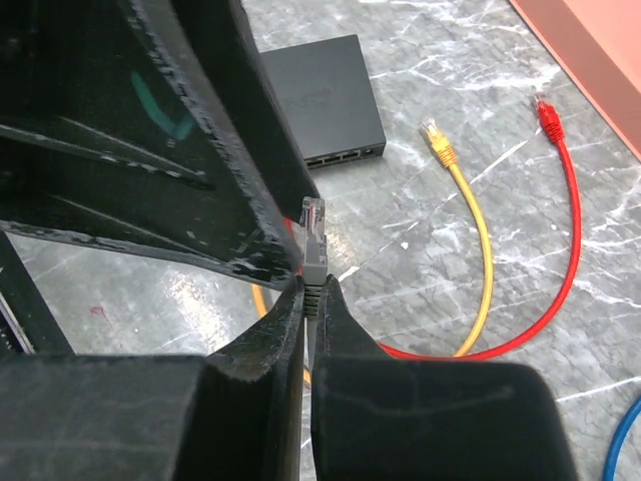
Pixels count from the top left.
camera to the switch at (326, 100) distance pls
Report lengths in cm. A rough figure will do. Somewhere near 31 centimeters.
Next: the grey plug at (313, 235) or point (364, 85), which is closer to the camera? That would be the grey plug at (313, 235).
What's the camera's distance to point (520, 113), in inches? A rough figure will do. I'd say 13 inches.
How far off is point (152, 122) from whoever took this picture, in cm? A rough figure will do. About 9 centimeters.
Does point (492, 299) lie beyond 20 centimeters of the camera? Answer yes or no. Yes
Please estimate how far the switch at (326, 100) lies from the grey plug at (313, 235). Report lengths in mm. 200 millimeters or so.
